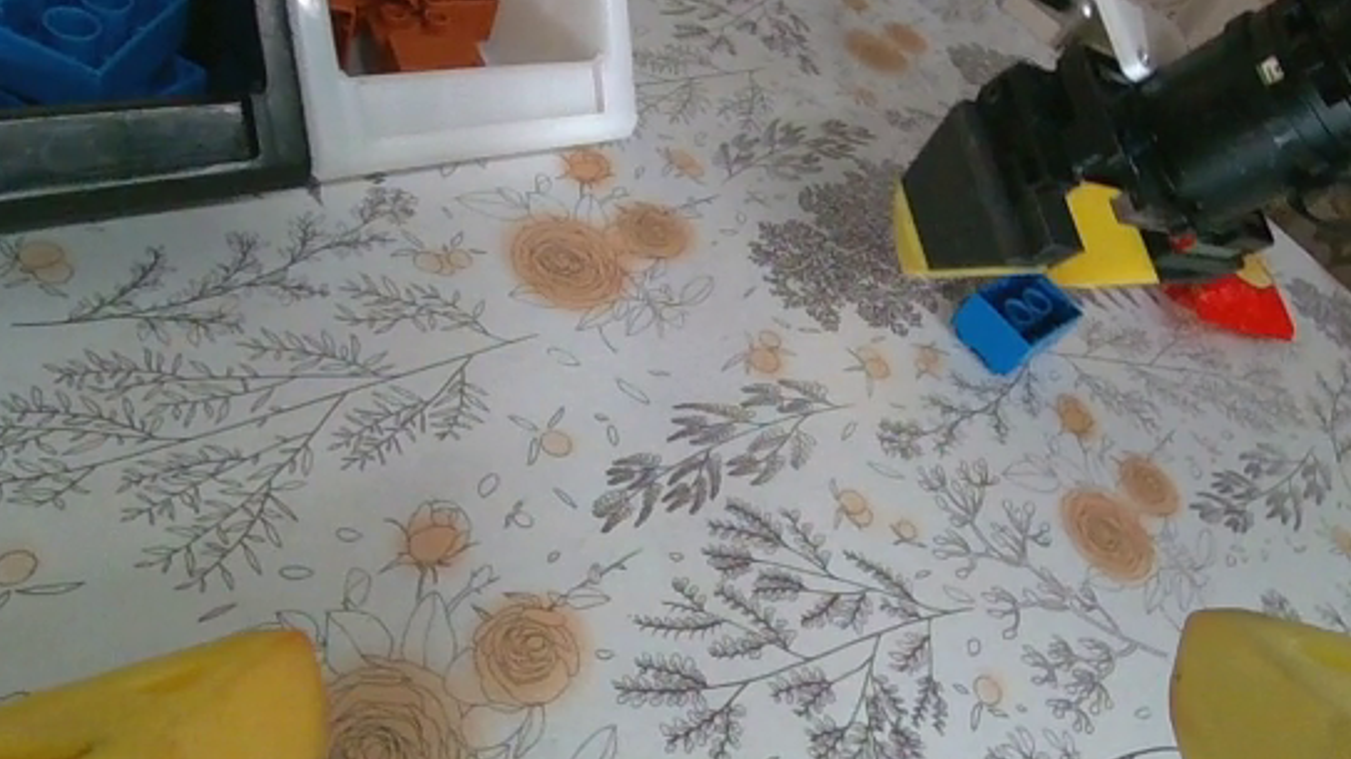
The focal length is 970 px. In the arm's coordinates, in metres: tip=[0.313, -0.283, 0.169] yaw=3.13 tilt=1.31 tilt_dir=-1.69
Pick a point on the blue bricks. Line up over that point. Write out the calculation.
Blue bricks: at (60, 3)
Where the gripper would land: below the picture
Gap right in the picture ~ -0.165 m
Gap up in the picture ~ 0.212 m
Picture right, in the arm's axes = (cos(yaw), sin(yaw)) = (cos(3.13), sin(3.13)) = (-1.000, 0.012)
Picture up, in the arm's axes = (-sin(yaw), cos(yaw)) = (-0.012, -1.000)
Move = gap right * picture right + gap up * picture up = -0.165 * (-1.000, 0.012) + 0.212 * (-0.012, -1.000) = (0.162, -0.214) m
Goal = tip + move = (0.313, -0.283) + (0.162, -0.214) = (0.475, -0.497) m
Distance to move = sqrt(0.162**2 + (-0.214)**2) = 0.268 m
Lined up already (within 0.02 m)? 0.268 >= 0.02, so no
